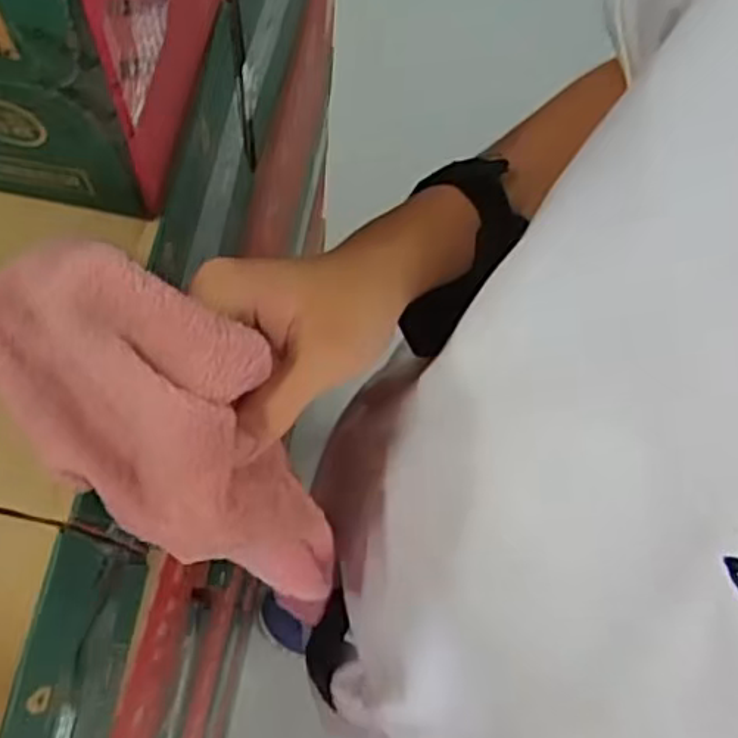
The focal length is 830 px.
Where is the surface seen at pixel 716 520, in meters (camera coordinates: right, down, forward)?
(0.110, 0.048, 0.283)

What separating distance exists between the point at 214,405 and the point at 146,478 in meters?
0.047

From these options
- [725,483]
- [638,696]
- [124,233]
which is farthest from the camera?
[124,233]

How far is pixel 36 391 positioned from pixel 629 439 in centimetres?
22.1

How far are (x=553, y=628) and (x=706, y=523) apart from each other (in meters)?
0.092

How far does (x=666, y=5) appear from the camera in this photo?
37.9cm

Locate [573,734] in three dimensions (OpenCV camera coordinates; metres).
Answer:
(0.078, 0.141, 0.341)

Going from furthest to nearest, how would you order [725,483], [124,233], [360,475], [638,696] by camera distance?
[360,475] → [124,233] → [638,696] → [725,483]

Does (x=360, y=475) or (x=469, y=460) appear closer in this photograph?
(x=469, y=460)

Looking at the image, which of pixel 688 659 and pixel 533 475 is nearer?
pixel 688 659

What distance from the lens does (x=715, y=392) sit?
0.920 feet

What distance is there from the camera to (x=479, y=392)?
1.196 feet

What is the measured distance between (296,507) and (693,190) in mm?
202

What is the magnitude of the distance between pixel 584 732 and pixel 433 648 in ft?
0.278

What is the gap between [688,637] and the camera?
0.298 meters

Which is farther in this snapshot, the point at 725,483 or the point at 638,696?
the point at 638,696

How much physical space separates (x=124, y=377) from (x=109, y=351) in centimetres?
1.2

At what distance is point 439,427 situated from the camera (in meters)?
0.385

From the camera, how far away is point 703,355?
282 millimetres

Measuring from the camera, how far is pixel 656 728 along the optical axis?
12.21 inches

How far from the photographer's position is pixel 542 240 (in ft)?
1.067

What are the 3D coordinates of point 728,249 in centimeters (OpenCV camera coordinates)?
(11.2, -3.8, 27.3)

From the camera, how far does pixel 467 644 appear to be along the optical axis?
0.386m
